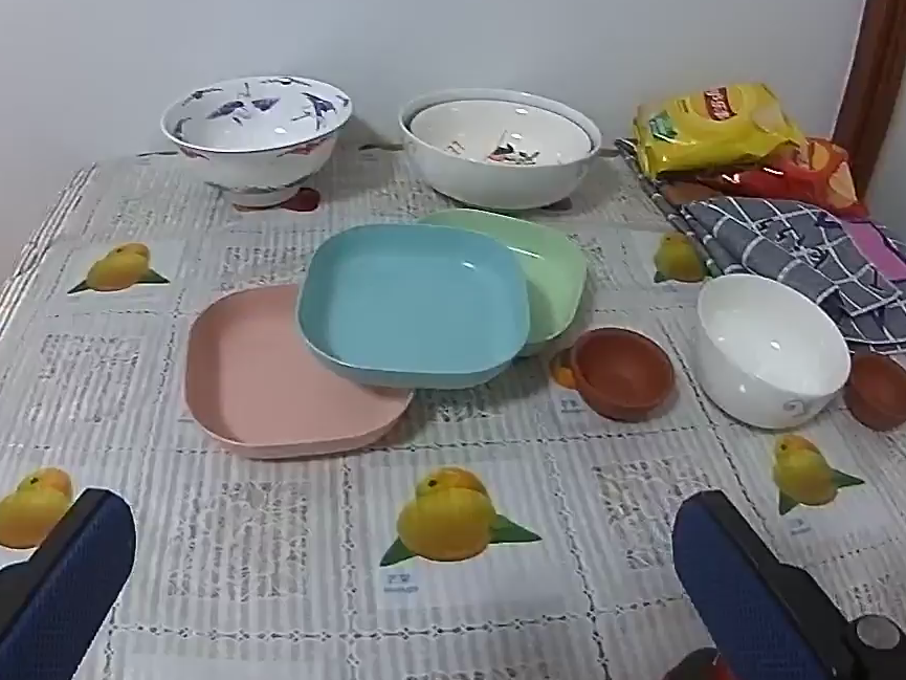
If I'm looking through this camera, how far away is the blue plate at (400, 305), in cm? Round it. About 42 cm
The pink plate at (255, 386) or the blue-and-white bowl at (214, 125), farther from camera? The blue-and-white bowl
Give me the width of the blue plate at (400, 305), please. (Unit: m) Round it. About 0.14 m
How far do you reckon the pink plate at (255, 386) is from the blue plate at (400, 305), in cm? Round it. About 11 cm
